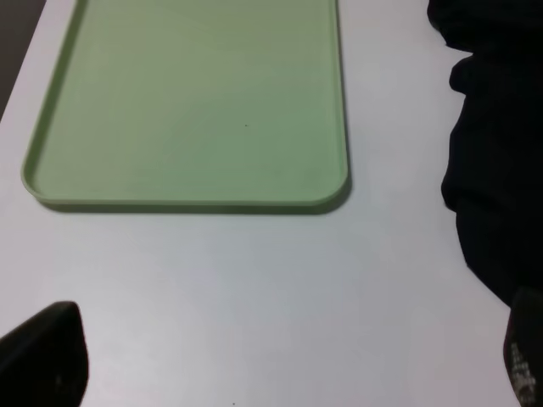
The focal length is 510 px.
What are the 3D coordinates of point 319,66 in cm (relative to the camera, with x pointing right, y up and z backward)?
(4.5, 12.4, -48.0)

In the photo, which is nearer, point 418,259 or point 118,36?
point 418,259

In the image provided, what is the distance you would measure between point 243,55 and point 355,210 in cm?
19.0

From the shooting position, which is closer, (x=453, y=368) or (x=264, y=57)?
(x=453, y=368)

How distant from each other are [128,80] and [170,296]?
0.701ft

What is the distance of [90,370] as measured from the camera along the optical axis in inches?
13.24

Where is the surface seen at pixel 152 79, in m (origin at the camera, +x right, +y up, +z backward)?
(-0.107, 0.110, -0.470)

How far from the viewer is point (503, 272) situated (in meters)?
0.370

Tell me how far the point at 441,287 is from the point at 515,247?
62 millimetres

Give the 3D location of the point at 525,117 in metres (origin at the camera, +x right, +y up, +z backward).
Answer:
(0.214, 0.070, -0.437)

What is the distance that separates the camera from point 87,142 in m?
0.433

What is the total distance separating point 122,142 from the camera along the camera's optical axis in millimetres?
433

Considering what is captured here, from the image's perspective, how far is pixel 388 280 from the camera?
37.2 cm

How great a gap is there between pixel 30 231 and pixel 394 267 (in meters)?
0.273

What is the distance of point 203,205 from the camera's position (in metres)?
0.401

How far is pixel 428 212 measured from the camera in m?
0.402

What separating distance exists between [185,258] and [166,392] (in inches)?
3.69

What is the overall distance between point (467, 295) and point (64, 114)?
0.355 metres

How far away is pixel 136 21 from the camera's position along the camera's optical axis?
1.675 feet

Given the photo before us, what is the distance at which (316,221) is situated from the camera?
397 millimetres
